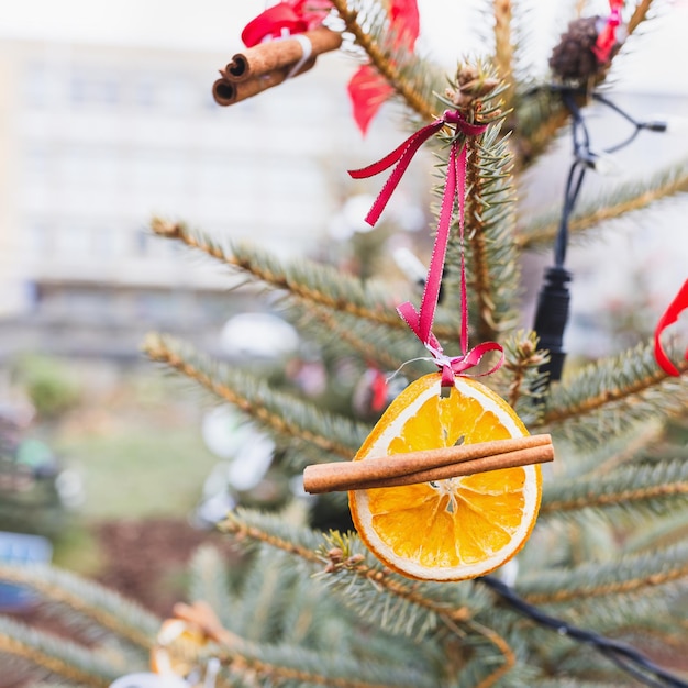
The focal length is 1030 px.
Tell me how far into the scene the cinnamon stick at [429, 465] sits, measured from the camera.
333 millimetres

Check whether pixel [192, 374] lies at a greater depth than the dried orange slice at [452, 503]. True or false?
true

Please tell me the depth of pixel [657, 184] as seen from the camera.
519 millimetres

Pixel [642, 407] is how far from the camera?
443 millimetres

